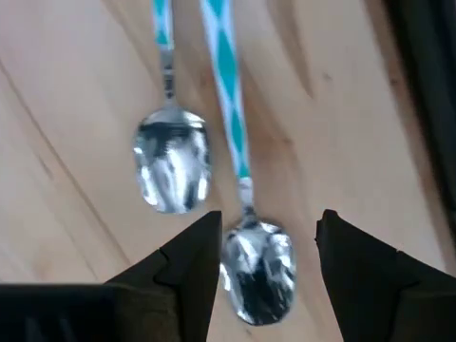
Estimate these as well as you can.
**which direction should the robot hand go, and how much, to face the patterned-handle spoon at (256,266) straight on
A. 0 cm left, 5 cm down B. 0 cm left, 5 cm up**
A.

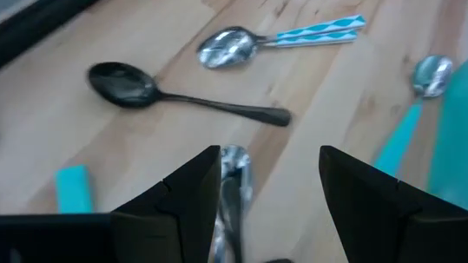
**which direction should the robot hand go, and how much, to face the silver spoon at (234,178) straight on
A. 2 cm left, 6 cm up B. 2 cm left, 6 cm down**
B.

